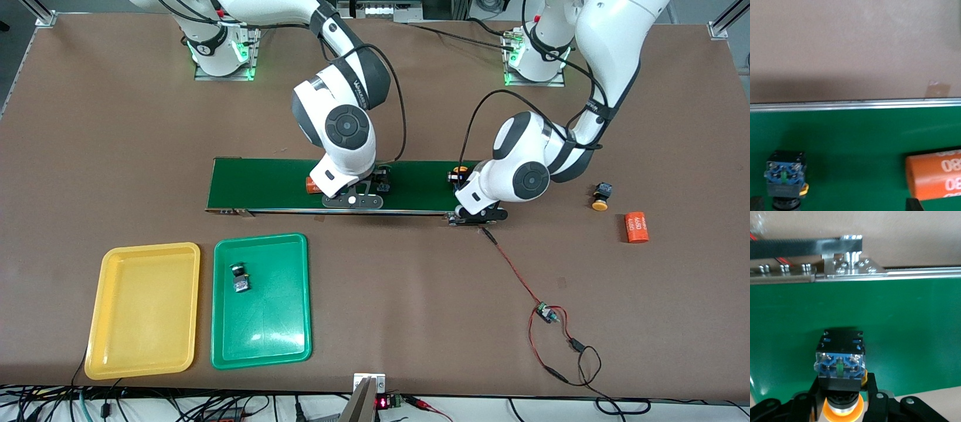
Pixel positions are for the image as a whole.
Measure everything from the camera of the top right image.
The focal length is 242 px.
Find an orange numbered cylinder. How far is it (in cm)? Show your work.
Pixel: (953, 174)
Edges: (950, 150), (956, 195)
Size in the image = √((956 − 950)² + (195 − 150)²) = 45 px
Actual size ≈ 4.5 cm
Depth = focal length × actual size ÷ size in the image = 242 × 4.5 ÷ 45 = 24.2 cm
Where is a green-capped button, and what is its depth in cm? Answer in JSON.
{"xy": [785, 180], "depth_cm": 23.2}
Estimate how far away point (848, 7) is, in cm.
27.9
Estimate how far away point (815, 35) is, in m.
0.29
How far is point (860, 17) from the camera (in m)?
0.28
